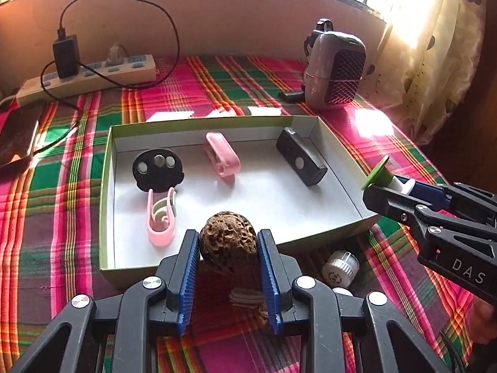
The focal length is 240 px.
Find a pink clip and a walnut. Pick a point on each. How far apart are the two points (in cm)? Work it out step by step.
Pink clip: at (226, 162), depth ≈ 22.1 cm
Walnut: at (228, 247), depth ≈ 10.6 cm
Gap across the image ≈ 4.4 cm
Depth gap = 22.1 − 10.6 = 11.5 cm
Straight-line distance = √(gap across the image² + depth gap²) = √(4.4² + 11.5²) = 12.3 cm
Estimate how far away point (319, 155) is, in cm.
28.0
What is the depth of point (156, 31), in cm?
41.0
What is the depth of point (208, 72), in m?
0.417
